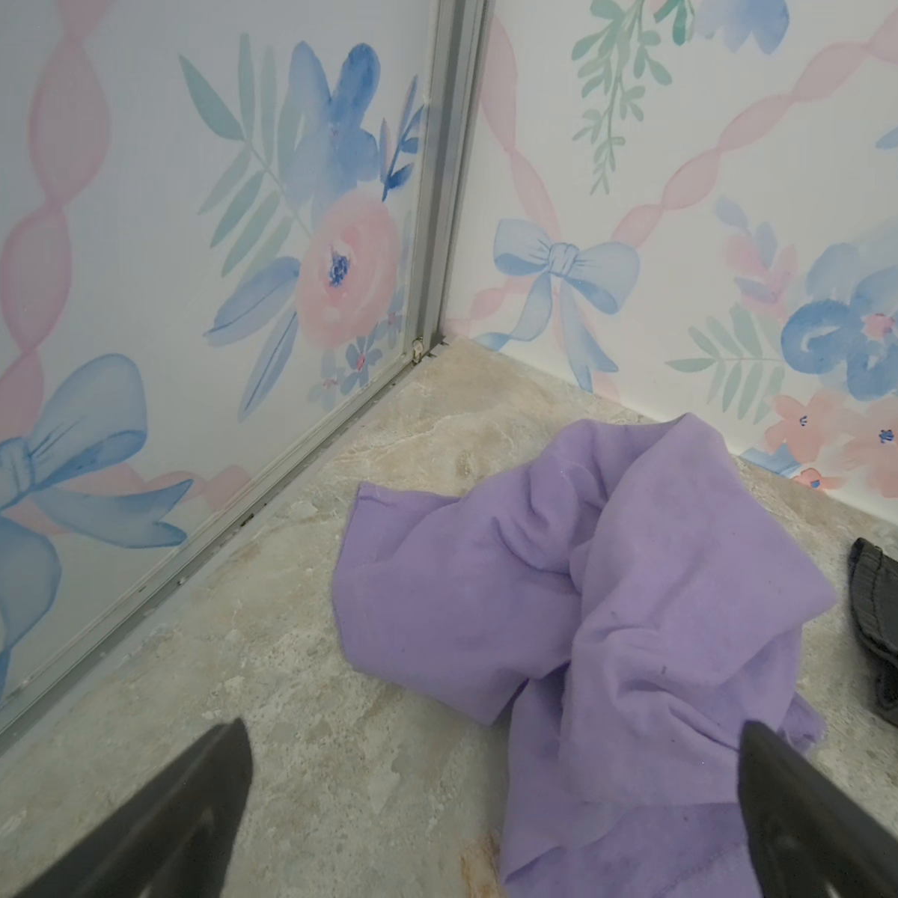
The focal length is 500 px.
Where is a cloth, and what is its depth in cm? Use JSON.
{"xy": [608, 587], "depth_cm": 23.2}
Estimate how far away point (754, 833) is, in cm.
8.7
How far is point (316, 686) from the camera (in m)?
0.257
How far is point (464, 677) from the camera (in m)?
0.248
